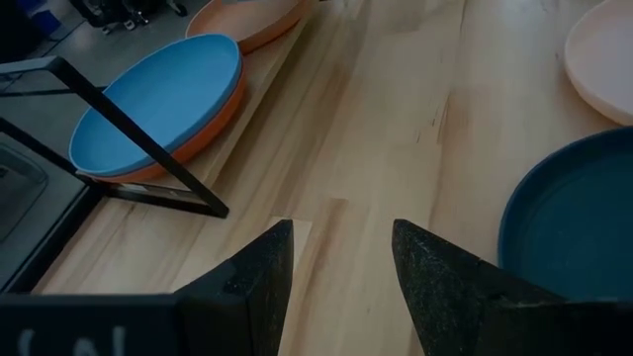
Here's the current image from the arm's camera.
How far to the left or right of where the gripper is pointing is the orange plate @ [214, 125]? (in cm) 10.4 centimetres to the left
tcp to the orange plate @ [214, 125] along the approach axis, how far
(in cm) 18.8 centimetres
